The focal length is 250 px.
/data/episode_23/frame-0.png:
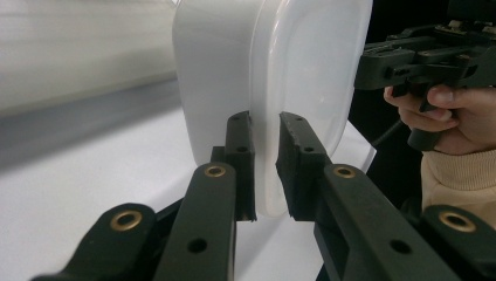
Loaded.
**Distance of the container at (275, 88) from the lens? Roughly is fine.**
about 11 centimetres

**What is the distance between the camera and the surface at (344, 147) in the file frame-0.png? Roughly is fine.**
about 47 centimetres

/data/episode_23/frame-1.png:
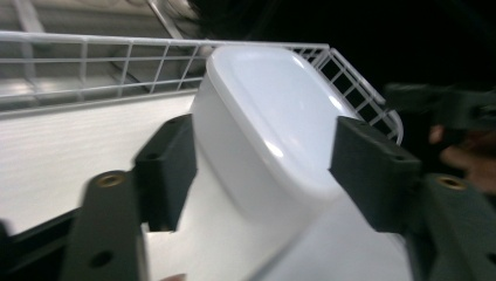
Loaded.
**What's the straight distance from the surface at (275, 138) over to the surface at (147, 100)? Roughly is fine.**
about 26 centimetres

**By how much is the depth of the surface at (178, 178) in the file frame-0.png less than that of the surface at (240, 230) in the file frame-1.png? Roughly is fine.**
13 centimetres

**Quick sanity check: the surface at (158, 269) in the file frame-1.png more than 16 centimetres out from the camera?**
yes

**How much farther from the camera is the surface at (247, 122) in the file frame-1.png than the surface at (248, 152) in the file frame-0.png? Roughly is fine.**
24 centimetres

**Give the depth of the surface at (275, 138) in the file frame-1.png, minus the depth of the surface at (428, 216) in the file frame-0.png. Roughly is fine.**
26 centimetres

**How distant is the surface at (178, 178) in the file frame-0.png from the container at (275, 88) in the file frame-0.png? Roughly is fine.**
about 18 centimetres

